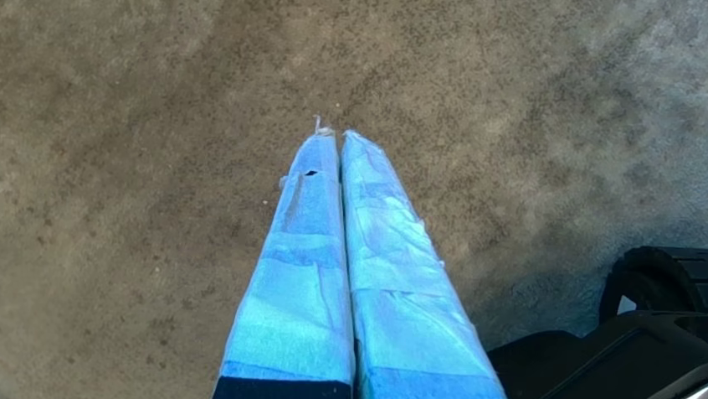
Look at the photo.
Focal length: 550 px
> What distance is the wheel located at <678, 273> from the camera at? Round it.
0.48 m.
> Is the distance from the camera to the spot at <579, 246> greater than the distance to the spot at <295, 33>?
Yes.
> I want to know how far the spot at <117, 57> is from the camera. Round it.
0.47 m.
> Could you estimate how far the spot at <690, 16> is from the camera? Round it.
0.52 m.
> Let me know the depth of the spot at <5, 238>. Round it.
0.50 m.
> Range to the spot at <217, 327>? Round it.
0.54 m.
